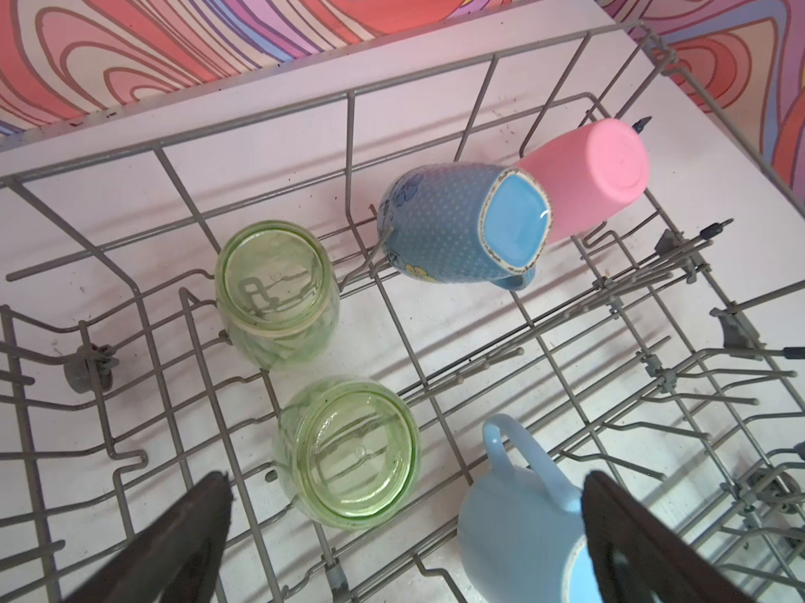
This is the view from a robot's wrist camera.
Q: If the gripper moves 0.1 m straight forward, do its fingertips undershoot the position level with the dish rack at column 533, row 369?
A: Yes.
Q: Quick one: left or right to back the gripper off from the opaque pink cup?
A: Left.
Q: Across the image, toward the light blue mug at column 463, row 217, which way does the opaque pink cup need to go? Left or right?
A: Left.
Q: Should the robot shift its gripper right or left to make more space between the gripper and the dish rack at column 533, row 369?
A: Left.
